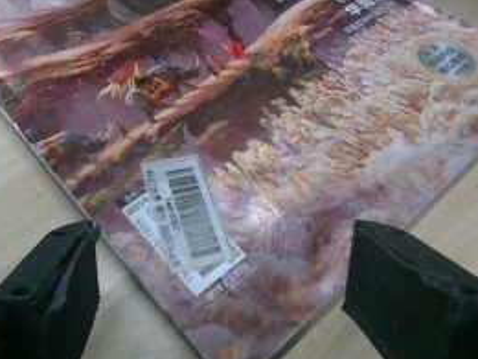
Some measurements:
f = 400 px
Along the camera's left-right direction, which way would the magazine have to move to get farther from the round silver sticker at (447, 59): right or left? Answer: Left.
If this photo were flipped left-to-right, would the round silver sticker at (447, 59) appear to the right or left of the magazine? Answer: Left.
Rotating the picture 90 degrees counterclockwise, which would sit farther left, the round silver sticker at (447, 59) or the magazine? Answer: The round silver sticker.
